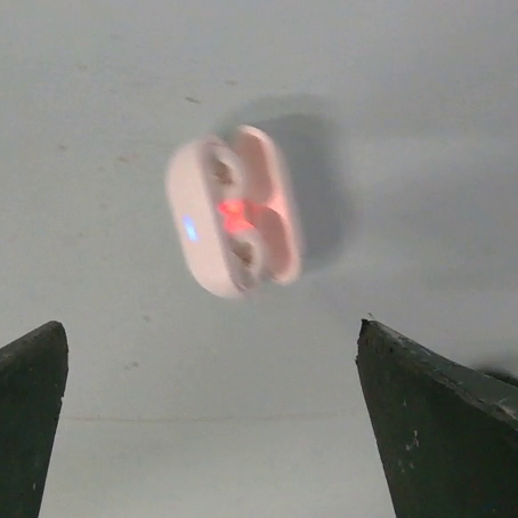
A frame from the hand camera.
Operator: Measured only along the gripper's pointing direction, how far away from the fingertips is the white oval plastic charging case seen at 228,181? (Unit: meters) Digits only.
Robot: 0.072
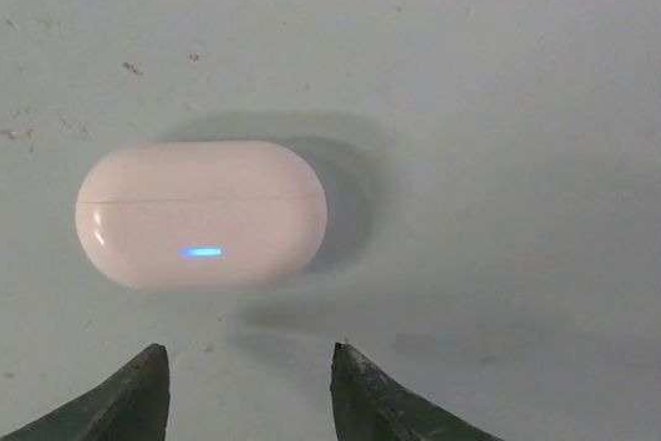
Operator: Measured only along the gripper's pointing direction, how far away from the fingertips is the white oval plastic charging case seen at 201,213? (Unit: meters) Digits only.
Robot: 0.023
